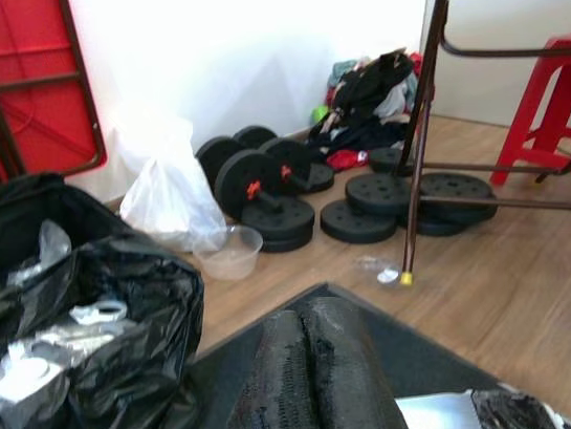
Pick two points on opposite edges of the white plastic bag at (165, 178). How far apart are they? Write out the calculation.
Physical span: about 20.0 cm
Edges: (127, 192), (200, 167)
Span in pixels = sqrt((200 - 127)^2 + (192 - 167)^2) = 77 px
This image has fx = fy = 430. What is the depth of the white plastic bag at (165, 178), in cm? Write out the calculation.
Distance = focal length * physical span / span in pixels = 430 * 20.0 / 77 = 111.7 cm
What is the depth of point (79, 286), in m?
0.733
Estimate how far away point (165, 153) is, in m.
1.083
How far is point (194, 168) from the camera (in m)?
1.088
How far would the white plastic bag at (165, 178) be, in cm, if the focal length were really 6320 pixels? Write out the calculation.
Distance = focal length * physical span / span in pixels = 6320 * 20.0 / 77 = 1641.6 cm
